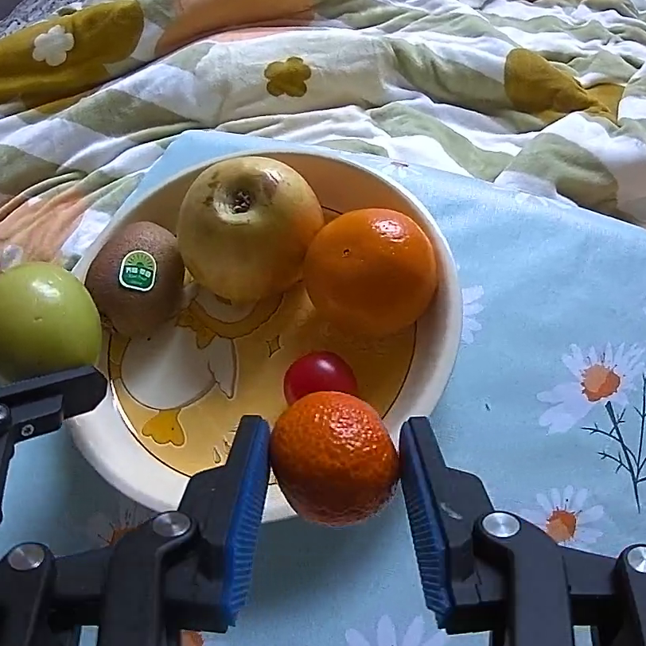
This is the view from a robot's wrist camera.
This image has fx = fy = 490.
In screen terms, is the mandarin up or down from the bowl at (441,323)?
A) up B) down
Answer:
B)
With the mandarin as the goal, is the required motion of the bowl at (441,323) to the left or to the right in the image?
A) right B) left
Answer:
B)
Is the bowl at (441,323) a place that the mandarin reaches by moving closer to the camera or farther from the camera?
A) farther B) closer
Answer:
A)
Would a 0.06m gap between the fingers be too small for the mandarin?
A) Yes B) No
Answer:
B)
